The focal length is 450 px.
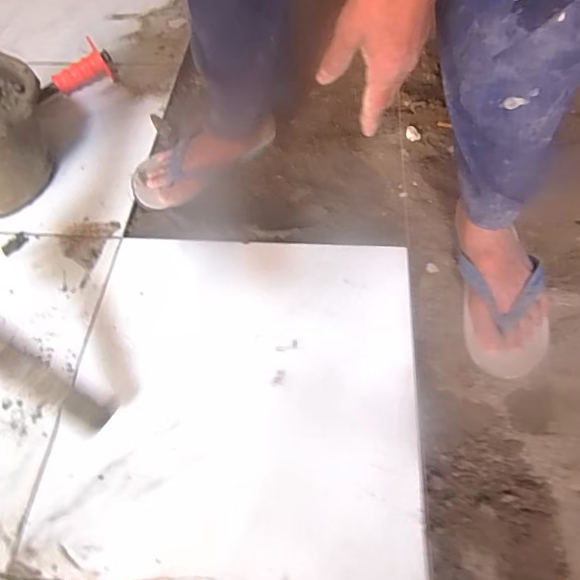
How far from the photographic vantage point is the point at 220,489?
0.476 metres

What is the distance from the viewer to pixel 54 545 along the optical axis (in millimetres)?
459

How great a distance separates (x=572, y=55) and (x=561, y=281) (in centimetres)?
29.8

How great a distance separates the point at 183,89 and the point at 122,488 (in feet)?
2.223

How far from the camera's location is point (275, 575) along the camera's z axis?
1.424 feet

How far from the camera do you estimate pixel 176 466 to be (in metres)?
0.488

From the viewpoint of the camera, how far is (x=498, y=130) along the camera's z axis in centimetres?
47.4

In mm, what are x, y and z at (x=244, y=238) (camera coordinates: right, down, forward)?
(-63, -72, 625)

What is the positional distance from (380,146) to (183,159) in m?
0.319

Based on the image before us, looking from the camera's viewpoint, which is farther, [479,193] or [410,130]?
[410,130]

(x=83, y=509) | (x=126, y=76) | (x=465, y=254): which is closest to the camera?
(x=83, y=509)

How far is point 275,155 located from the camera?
74.3cm

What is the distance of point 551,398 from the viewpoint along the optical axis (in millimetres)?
526

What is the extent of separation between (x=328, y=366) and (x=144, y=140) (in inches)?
19.42

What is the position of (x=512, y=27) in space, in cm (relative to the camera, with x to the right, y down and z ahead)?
(19.4, -22.9, 37.6)

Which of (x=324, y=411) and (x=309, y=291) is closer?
(x=324, y=411)

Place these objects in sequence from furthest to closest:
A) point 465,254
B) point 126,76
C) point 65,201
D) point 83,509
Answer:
point 126,76, point 65,201, point 465,254, point 83,509

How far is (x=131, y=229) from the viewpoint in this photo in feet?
2.140

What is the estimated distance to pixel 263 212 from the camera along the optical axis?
653mm

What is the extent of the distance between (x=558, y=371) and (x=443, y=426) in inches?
6.34

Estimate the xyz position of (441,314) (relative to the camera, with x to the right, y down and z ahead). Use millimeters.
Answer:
(194, 30, 572)

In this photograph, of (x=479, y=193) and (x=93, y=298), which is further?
(x=93, y=298)

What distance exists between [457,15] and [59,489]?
2.058ft
